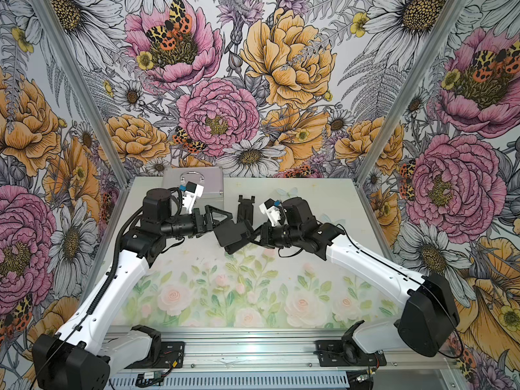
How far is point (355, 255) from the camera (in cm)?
52.5
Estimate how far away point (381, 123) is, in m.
1.044
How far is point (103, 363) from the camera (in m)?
0.424
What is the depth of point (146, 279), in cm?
91.0
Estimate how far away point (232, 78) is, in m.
0.900
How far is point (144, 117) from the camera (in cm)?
101.2
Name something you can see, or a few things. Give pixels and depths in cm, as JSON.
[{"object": "black folded phone stand front", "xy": [245, 210], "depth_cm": 102.9}, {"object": "small green circuit board", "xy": [155, 376], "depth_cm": 71.5}, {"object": "aluminium front rail", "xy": [124, 346], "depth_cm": 55.0}]
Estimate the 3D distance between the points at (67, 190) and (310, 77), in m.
0.949
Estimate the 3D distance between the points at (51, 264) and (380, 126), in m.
1.335
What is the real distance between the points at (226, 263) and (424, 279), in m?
0.634
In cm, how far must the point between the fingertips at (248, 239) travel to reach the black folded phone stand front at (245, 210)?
25.7
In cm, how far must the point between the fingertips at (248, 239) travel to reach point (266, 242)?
11.0
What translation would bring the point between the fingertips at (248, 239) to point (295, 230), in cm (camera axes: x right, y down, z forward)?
12.0, -4.3, -11.7
